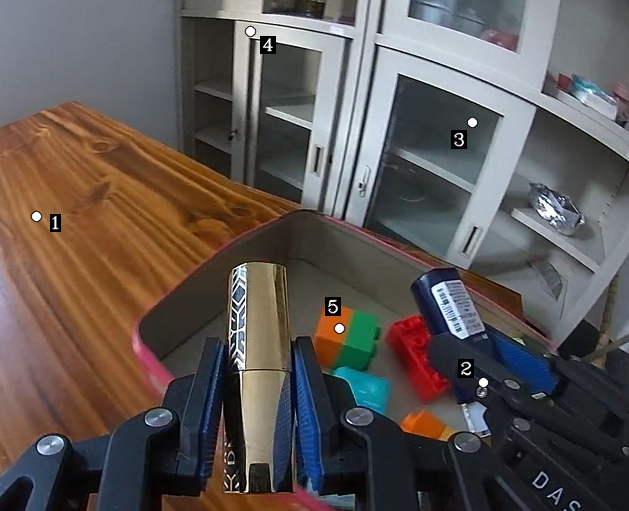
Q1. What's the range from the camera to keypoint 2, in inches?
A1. approx. 5.1in

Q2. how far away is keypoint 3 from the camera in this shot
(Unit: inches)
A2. approx. 34.5in

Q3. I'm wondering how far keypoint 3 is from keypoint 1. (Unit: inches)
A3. approx. 38.9in

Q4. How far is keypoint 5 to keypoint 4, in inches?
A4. approx. 44.8in

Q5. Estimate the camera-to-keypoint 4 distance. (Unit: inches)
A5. approx. 40.2in

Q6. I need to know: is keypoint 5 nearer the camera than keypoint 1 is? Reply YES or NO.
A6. YES

